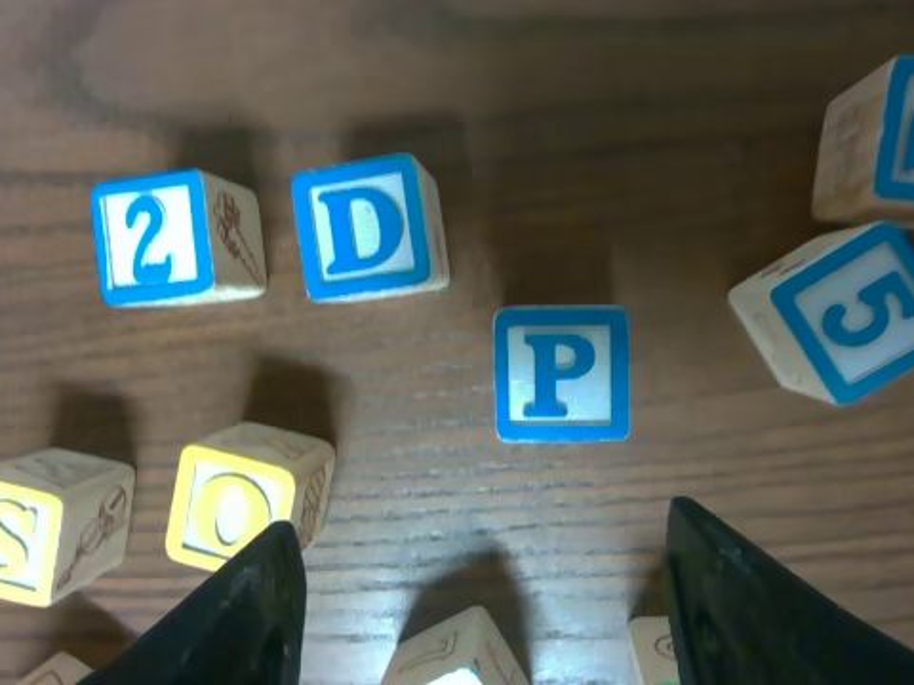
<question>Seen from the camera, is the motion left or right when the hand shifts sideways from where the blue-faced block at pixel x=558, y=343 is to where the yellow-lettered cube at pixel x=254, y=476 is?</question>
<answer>Left.</answer>
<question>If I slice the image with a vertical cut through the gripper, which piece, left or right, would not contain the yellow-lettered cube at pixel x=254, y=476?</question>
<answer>Right.</answer>
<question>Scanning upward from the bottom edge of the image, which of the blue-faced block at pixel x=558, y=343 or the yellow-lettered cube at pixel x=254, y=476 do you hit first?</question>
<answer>The yellow-lettered cube.</answer>
